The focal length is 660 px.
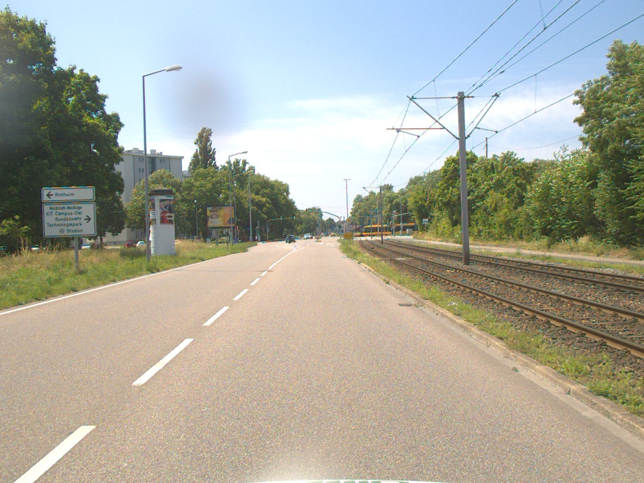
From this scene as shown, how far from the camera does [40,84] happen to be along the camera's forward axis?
3886 centimetres

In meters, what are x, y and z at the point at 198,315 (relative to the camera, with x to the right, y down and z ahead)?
(-2.31, 1.33, 12.30)

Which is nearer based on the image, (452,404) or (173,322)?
(452,404)

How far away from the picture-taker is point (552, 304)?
13916mm

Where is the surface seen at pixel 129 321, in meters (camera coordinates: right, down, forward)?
(-3.41, 1.34, 11.62)

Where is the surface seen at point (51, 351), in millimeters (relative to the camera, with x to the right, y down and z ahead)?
(-3522, 1372, 8557)

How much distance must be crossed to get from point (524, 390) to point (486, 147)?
71.2 m

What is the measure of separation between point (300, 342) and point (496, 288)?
949cm

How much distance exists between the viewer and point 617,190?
35549mm

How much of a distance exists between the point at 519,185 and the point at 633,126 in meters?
30.5

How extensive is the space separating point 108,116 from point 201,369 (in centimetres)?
4194

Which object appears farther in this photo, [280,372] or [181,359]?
[181,359]

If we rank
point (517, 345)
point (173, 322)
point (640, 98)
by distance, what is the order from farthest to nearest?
point (640, 98)
point (173, 322)
point (517, 345)

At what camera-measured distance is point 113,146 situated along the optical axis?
46.0m

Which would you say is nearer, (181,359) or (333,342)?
(181,359)

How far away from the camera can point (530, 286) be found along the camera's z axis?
55.9ft

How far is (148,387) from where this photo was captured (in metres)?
6.60

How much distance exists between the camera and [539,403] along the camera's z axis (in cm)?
602

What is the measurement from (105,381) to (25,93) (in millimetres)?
36987

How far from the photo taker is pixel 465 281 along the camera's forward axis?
20342mm

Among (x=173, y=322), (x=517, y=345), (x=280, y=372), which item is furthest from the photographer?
(x=173, y=322)

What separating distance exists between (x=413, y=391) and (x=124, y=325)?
20.3ft

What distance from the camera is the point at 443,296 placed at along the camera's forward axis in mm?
15277
